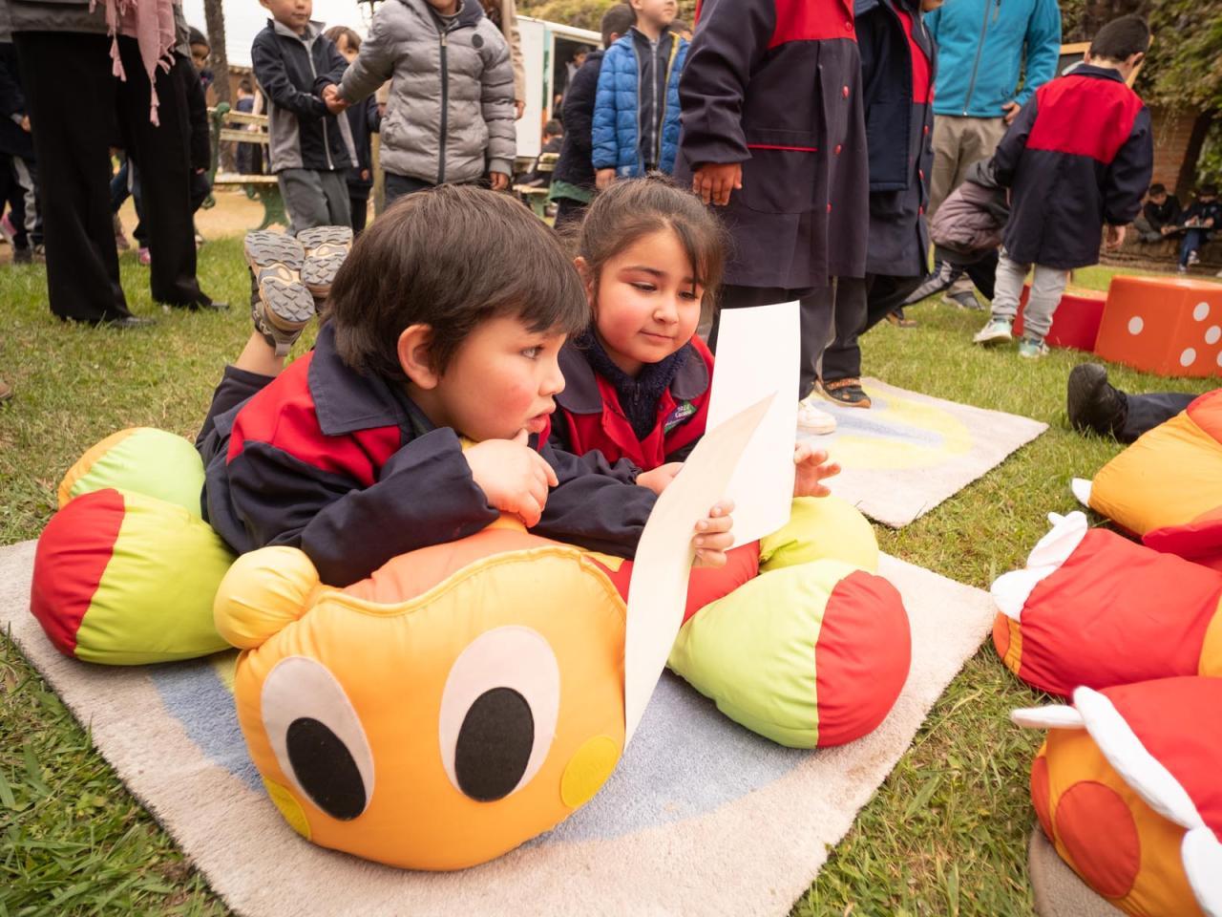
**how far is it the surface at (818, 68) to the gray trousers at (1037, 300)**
~191 cm.

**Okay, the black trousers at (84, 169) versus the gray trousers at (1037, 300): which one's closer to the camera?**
The black trousers.

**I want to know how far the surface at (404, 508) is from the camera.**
~126 cm.

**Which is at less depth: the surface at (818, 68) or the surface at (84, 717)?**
The surface at (84, 717).

